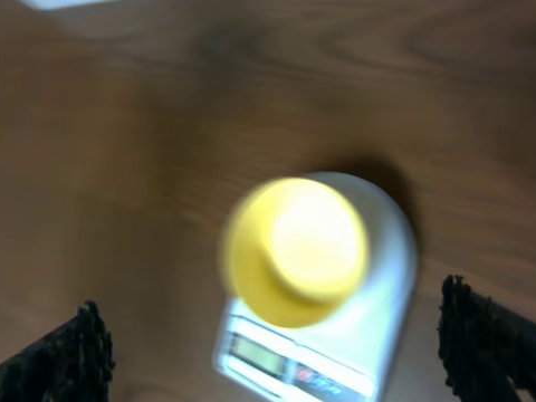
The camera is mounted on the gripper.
Q1. Which sideways direction should the gripper take to line up with the display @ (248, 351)?
A. left B. right
A1. A

Q2. Straight-line distance from the fingertips of the gripper to the scale @ (323, 362): greater than 13 centimetres?
A. Yes B. No
A2. A

